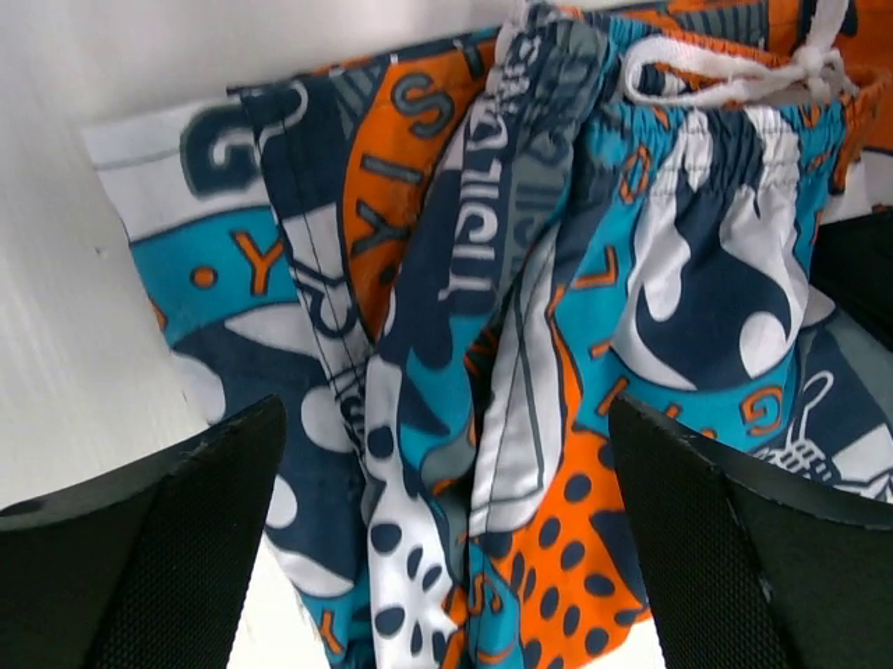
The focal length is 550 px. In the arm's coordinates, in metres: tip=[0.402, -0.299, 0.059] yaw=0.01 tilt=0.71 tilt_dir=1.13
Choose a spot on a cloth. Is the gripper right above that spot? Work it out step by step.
Cloth: at (451, 452)
Spot straight below the gripper: (434, 388)
Offset right in the image ≈ 0.006 m
Offset up in the image ≈ -0.023 m
Image right, in the arm's axes = (cos(yaw), sin(yaw)) = (cos(0.01), sin(0.01)) = (1.000, 0.010)
Image up, in the arm's axes = (-sin(yaw), cos(yaw)) = (-0.010, 1.000)
Move = offset right * image right + offset up * image up = 0.006 * (1.000, 0.010) + (-0.023) * (-0.010, 1.000) = (0.006, -0.023) m
New position = tip + move = (0.402, -0.299) + (0.006, -0.023) = (0.408, -0.322) m
Distance to move = sqrt(0.006^2 + (-0.023)^2) = 0.024 m
Lined up (within 0.02 m)? 0.024 >= 0.02, so no
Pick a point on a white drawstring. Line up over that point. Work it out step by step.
White drawstring: at (816, 63)
Spot straight below the gripper: (434, 388)
Offset right in the image ≈ 0.161 m
Offset up in the image ≈ 0.103 m
Image right, in the arm's axes = (cos(yaw), sin(yaw)) = (cos(0.01), sin(0.01)) = (1.000, 0.010)
Image up, in the arm's axes = (-sin(yaw), cos(yaw)) = (-0.010, 1.000)
Move = offset right * image right + offset up * image up = 0.161 * (1.000, 0.010) + 0.103 * (-0.010, 1.000) = (0.160, 0.105) m
New position = tip + move = (0.402, -0.299) + (0.160, 0.105) = (0.562, -0.194) m
Distance to move = sqrt(0.160^2 + 0.105^2) = 0.191 m
Lined up to begin with (within 0.02 m)? 0.191 >= 0.02, so no
